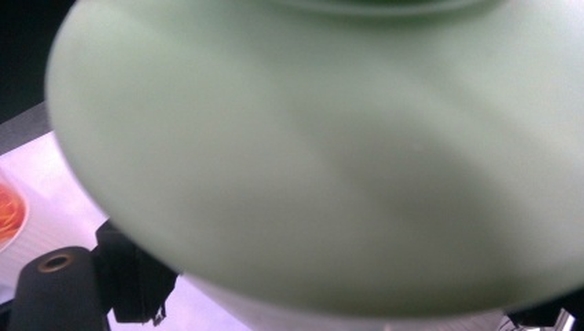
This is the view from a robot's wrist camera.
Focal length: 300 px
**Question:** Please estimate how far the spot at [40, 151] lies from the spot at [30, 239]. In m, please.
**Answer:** 0.223

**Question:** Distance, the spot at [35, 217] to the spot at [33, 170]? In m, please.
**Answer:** 0.197

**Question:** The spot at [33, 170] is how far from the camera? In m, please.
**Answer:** 0.362

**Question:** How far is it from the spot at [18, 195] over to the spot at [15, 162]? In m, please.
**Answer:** 0.220

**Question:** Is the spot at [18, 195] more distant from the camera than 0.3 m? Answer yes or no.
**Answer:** No.

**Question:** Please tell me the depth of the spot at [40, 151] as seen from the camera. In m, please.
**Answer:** 0.378

